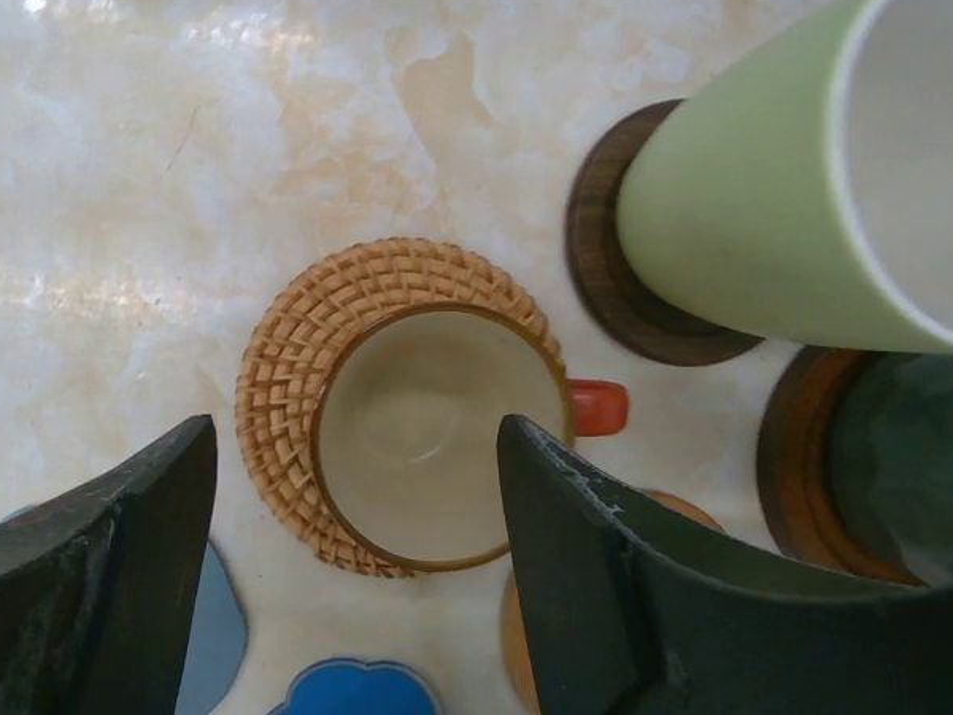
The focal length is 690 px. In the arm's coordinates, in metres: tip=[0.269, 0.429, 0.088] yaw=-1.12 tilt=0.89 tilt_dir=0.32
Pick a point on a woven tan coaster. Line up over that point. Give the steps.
Woven tan coaster: pixel (393, 274)
Going straight down, the gripper lands at: (348, 424)
Gap right in the image ≈ 0.020 m
Gap up in the image ≈ 0.041 m
Image right, in the arm's axes = (cos(yaw), sin(yaw)) = (cos(-1.12), sin(-1.12)) = (0.436, -0.900)
Image up, in the arm's axes = (-sin(yaw), cos(yaw)) = (0.900, 0.436)
Move = gap right * image right + gap up * image up = 0.020 * (0.436, -0.900) + 0.041 * (0.900, 0.436) = (0.046, 0.000) m
New position = tip + move = (0.269, 0.429) + (0.046, 0.000) = (0.315, 0.429) m
Length of the move = sqrt(0.046^2 + 0.000^2) = 0.046 m
Lined up already (within 0.02 m)? 0.046 >= 0.02, so no
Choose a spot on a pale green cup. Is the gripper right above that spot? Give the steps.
Pale green cup: pixel (837, 186)
Going straight down, the gripper lands at: (348, 424)
Gap right in the image ≈ 0.080 m
Gap up in the image ≈ 0.049 m
Image right, in the arm's axes = (cos(yaw), sin(yaw)) = (cos(-1.12), sin(-1.12)) = (0.436, -0.900)
Image up, in the arm's axes = (-sin(yaw), cos(yaw)) = (0.900, 0.436)
Move = gap right * image right + gap up * image up = 0.080 * (0.436, -0.900) + 0.049 * (0.900, 0.436) = (0.079, -0.051) m
New position = tip + move = (0.269, 0.429) + (0.079, -0.051) = (0.348, 0.378) m
Length of the move = sqrt(0.079^2 + (-0.051)^2) = 0.094 m
Lined up (within 0.02 m)? 0.094 >= 0.02, so no
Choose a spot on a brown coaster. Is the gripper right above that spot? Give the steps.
Brown coaster: pixel (672, 337)
Going straight down, the gripper lands at: (348, 424)
Gap right in the image ≈ 0.115 m
Gap up in the image ≈ 0.022 m
Image right, in the arm's axes = (cos(yaw), sin(yaw)) = (cos(-1.12), sin(-1.12)) = (0.436, -0.900)
Image up, in the arm's axes = (-sin(yaw), cos(yaw)) = (0.900, 0.436)
Move = gap right * image right + gap up * image up = 0.115 * (0.436, -0.900) + 0.022 * (0.900, 0.436) = (0.070, -0.094) m
New position = tip + move = (0.269, 0.429) + (0.070, -0.094) = (0.339, 0.335) m
Length of the move = sqrt(0.070^2 + (-0.094)^2) = 0.117 m
Lined up (within 0.02 m)? 0.117 >= 0.02, so no
